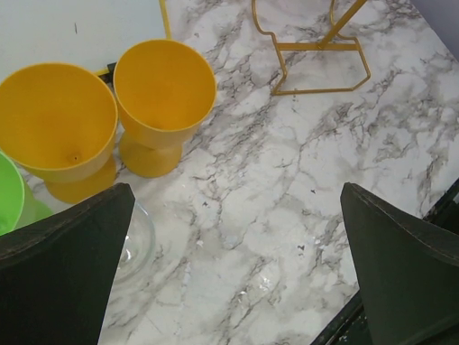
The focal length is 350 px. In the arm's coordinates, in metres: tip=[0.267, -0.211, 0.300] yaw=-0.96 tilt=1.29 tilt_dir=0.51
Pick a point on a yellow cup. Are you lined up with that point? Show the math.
Yellow cup: pixel (164, 83)
Going straight down, the gripper lands at: (160, 256)
Error right in the picture: about -0.024 m
Error up in the picture: about 0.150 m
Picture right, in the arm's axes = (cos(yaw), sin(yaw)) = (cos(-0.96), sin(-0.96)) = (0.574, -0.819)
Picture up, in the arm's axes = (-sin(yaw), cos(yaw)) = (0.819, 0.574)
Move = error right * picture right + error up * picture up = -0.024 * (0.574, -0.819) + 0.150 * (0.819, 0.574) = (0.109, 0.106) m
Target = tip + move = (0.267, -0.211) + (0.109, 0.106) = (0.376, -0.105) m
Distance to move = sqrt(0.109^2 + 0.106^2) = 0.152 m
Lined up (within 0.02 m)? 0.152 >= 0.02, so no
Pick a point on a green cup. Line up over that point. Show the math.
Green cup: pixel (0, 205)
Going straight down, the gripper lands at: (160, 256)
Error right in the picture: about -0.147 m
Error up in the picture: about 0.029 m
Picture right, in the arm's axes = (cos(yaw), sin(yaw)) = (cos(-0.96), sin(-0.96)) = (0.574, -0.819)
Picture up, in the arm's axes = (-sin(yaw), cos(yaw)) = (0.819, 0.574)
Move = error right * picture right + error up * picture up = -0.147 * (0.574, -0.819) + 0.029 * (0.819, 0.574) = (-0.061, 0.137) m
Target = tip + move = (0.267, -0.211) + (-0.061, 0.137) = (0.206, -0.074) m
Distance to move = sqrt((-0.061)^2 + 0.137^2) = 0.150 m
Already lined up (within 0.02 m)? 0.150 >= 0.02, so no
